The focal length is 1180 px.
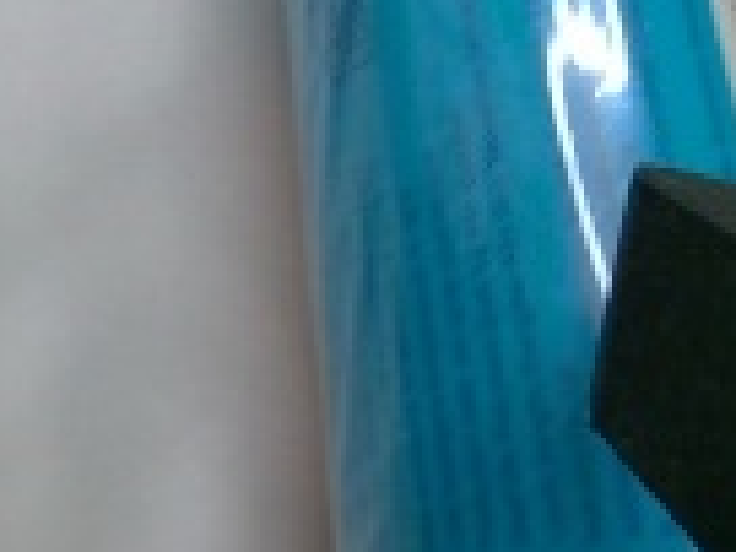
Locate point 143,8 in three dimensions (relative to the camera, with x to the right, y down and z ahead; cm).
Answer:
(-3.7, -4.4, 18.9)

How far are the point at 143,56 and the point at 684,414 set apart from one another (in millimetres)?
115

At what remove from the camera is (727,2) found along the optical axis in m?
0.15

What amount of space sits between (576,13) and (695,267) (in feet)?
0.17

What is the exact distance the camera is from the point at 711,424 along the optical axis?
97 mm

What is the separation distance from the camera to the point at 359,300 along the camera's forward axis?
0.15m

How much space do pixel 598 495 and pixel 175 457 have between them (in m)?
0.07

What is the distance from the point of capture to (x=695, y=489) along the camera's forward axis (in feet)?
0.33

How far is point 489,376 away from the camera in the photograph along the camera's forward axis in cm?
13.6

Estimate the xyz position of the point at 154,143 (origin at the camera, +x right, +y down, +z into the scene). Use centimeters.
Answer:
(-3.4, -2.1, 18.4)

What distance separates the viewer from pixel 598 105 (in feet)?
0.46

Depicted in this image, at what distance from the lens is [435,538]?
13.7 cm

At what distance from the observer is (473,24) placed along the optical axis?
143mm

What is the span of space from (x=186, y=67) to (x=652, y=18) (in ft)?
0.25

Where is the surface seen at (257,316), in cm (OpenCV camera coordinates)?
(-1.8, 0.6, 18.2)

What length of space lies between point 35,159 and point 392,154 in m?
0.06

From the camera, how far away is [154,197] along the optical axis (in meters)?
0.18

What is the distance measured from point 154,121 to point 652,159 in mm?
80
